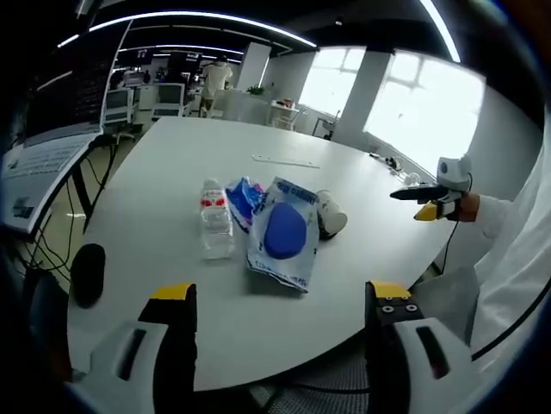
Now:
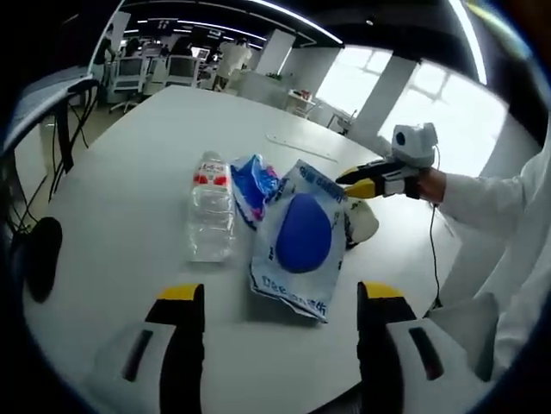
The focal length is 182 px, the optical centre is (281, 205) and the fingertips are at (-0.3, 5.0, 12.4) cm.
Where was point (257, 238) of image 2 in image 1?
[250, 238]
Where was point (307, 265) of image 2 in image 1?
[289, 253]
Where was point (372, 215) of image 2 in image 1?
[339, 210]
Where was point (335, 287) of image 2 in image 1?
[312, 267]
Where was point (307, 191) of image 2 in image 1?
[284, 200]
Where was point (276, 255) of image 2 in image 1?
[265, 248]
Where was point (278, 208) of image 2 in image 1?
[263, 215]
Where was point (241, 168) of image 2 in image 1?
[234, 189]
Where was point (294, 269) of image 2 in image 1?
[279, 256]
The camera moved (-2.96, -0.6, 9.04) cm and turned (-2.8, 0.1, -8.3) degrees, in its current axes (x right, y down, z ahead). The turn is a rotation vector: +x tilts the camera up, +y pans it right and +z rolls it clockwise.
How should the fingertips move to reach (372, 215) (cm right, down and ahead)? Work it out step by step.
Match in image 1: (339, 210)
Lens distortion: too large to triangulate
Depth ≈ 25.7 cm
Right of the camera ≈ 14.1 cm
Down from the camera ≈ 1.5 cm
Offset = (right, down, depth) - fingertips = (14.1, 1.5, 25.7) - (-0.3, 5.0, 12.4) = (14.4, -3.5, 13.3) cm
Would the fingertips close on that exact spot? no
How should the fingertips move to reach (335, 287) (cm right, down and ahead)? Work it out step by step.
Match in image 1: (312, 267)
Lens distortion: too large to triangulate
Depth ≈ 20.4 cm
Right of the camera ≈ 6.7 cm
Down from the camera ≈ 10.2 cm
Offset = (right, down, depth) - fingertips = (6.7, 10.2, 20.4) - (-0.3, 5.0, 12.4) = (7.0, 5.2, 8.0) cm
Would the fingertips close on that exact spot? no
